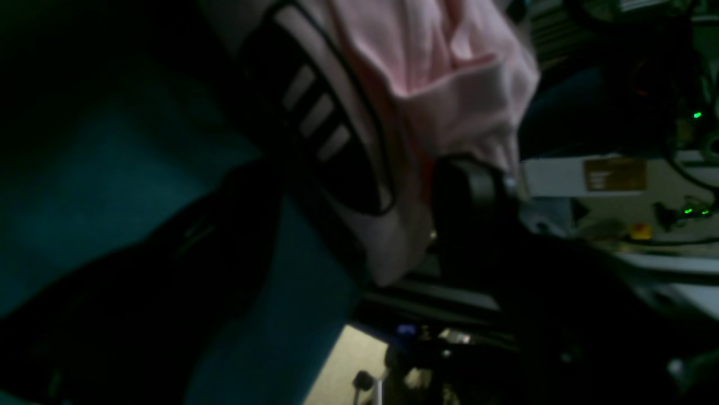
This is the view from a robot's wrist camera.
[request] What depth does the camera see point column 172, row 121 at? Tell me briefly.
[reply] It's 78 mm away.
[request] i need the depth for point column 96, row 188
Tell me briefly.
[reply] Around 69 mm.
[request] I want to know how far point column 145, row 128 is from the camera. Tell me briefly.
[reply] Maybe 74 mm.
[request] Estimate the camera's range to point column 57, row 241. Tell me briefly.
[reply] Approximately 65 mm.
[request] Depth reading at point column 124, row 194? Tell me briefly.
[reply] It's 72 mm away.
[request] Kindly provide the distance between point column 96, row 188 and point column 57, row 241. Tell me briefly.
[reply] It comes to 13 mm.
[request] Need depth of point column 182, row 196 from the camera. Tell me briefly.
[reply] 78 mm or so.
